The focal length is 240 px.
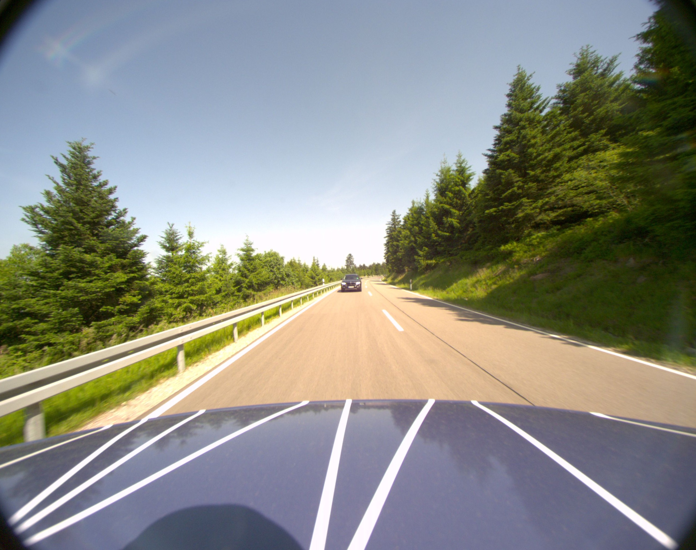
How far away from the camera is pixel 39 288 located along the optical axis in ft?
30.8

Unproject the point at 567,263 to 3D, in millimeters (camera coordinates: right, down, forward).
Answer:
(9715, -647, 10866)

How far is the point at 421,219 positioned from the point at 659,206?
28115 mm

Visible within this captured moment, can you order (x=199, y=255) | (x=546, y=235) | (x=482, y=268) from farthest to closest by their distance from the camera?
(x=482, y=268)
(x=199, y=255)
(x=546, y=235)

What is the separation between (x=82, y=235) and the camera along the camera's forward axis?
32.6 ft

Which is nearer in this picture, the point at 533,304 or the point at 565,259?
the point at 533,304

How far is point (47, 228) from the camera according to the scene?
30.4 feet

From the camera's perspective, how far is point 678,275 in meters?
6.74

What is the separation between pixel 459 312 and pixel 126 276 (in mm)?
14918

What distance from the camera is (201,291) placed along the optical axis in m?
17.5

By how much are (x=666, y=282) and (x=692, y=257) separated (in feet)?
2.95

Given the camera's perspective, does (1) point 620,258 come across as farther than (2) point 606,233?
No

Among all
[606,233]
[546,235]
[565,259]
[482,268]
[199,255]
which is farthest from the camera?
[482,268]

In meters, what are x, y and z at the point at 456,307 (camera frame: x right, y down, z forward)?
(5.21, 1.47, 11.95)

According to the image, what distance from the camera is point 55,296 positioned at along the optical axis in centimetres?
868

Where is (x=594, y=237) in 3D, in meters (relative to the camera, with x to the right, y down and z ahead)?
(10.31, -1.70, 10.26)

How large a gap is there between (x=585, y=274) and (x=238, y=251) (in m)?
24.1

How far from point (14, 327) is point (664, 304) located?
19.5m

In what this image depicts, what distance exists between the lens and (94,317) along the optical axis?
10.8 metres

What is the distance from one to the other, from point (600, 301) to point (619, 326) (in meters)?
1.39

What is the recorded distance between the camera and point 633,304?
6.94 m

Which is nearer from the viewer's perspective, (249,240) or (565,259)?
(565,259)

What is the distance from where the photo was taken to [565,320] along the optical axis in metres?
8.26
